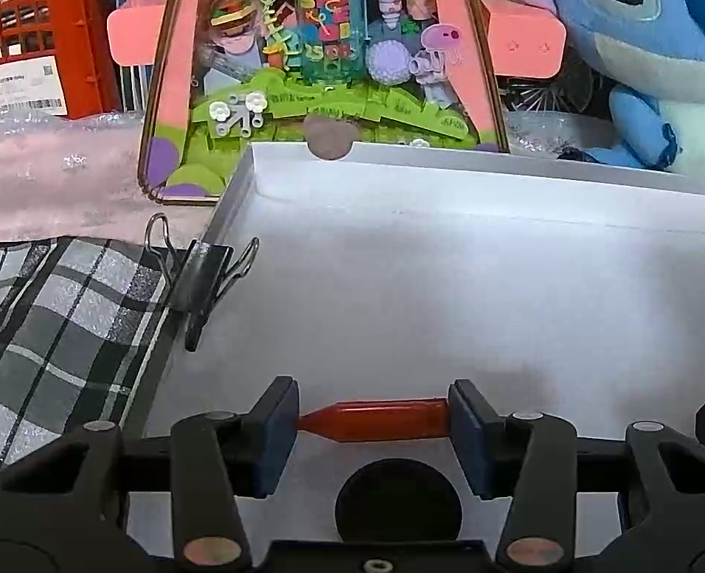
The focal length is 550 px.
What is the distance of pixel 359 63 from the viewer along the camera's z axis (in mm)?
230

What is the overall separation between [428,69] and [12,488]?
0.21 meters

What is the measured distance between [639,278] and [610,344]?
1.73 inches

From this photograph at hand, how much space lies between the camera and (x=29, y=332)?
182 mm

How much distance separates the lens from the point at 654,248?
23.0 centimetres

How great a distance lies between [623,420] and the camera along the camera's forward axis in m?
0.17

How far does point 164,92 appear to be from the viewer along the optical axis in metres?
0.23

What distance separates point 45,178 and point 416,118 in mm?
203

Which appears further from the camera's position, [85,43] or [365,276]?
[85,43]

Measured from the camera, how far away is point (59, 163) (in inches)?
10.93

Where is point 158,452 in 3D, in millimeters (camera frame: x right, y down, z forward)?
(-35, 30, 92)

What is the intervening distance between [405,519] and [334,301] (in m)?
0.09

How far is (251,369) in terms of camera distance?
179mm

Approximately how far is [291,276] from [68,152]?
0.577ft

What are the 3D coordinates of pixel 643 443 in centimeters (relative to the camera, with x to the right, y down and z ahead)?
(5.0, 2.8, 8.3)

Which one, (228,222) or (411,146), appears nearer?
(228,222)

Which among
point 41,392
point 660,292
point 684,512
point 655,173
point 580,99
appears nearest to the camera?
point 684,512

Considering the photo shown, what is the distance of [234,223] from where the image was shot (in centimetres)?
21.8

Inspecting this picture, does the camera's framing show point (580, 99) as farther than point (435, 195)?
Yes

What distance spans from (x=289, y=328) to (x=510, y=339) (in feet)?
0.26

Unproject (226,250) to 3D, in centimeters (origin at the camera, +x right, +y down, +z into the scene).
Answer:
(-4.3, -1.2, 18.5)

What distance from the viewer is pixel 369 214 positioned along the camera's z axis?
241mm

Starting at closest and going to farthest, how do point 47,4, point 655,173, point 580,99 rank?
point 655,173
point 47,4
point 580,99
